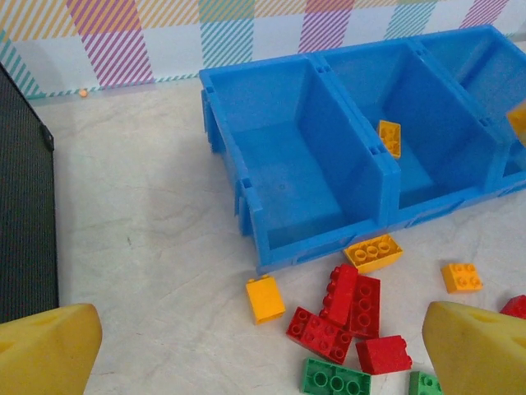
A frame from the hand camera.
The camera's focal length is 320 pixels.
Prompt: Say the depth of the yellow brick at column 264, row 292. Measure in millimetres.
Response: 338 mm

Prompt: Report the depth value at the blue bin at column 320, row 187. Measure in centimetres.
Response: 45 cm

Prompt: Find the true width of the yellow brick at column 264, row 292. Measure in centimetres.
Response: 3 cm

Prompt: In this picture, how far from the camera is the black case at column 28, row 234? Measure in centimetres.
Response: 31 cm

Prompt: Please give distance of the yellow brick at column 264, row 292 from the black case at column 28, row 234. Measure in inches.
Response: 9 in

